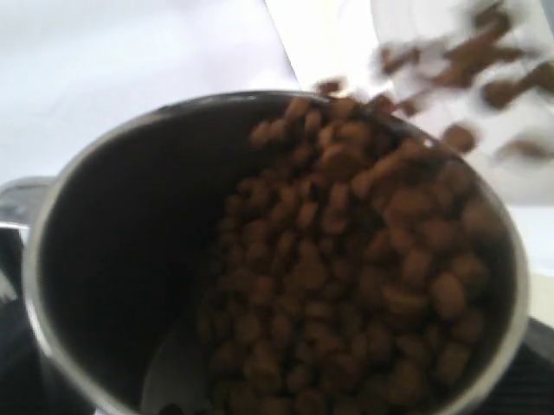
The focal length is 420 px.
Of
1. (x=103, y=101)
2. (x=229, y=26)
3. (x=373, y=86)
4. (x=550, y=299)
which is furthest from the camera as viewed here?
(x=229, y=26)

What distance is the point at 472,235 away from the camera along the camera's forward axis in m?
0.083

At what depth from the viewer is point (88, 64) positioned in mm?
496

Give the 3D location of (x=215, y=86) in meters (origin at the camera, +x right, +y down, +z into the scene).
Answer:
(-0.075, -0.127, 0.532)

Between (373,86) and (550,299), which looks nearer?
(550,299)

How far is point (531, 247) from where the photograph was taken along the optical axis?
1.038ft

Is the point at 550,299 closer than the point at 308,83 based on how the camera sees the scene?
Yes

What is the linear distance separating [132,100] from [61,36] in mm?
104

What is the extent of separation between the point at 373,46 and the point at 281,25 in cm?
19.2

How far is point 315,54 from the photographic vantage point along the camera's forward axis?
1.641ft

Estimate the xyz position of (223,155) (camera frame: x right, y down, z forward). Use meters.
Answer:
(-0.014, -0.009, 0.112)

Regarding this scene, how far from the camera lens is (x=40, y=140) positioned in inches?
18.75

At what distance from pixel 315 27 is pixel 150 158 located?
0.417 meters

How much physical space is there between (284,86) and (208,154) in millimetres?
466

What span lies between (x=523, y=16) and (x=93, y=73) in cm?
43.2

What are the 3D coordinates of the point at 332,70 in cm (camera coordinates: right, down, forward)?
(6.4, -13.2, 47.9)

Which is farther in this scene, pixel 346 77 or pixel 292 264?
pixel 346 77

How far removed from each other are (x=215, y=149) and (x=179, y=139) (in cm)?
1.0

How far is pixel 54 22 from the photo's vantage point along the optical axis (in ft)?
1.606

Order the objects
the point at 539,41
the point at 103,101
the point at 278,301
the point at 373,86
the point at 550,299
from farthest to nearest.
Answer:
the point at 103,101 > the point at 373,86 > the point at 550,299 > the point at 539,41 > the point at 278,301

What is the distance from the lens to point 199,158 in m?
0.110

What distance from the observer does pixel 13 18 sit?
18.85 inches

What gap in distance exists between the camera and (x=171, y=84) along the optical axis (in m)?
0.518
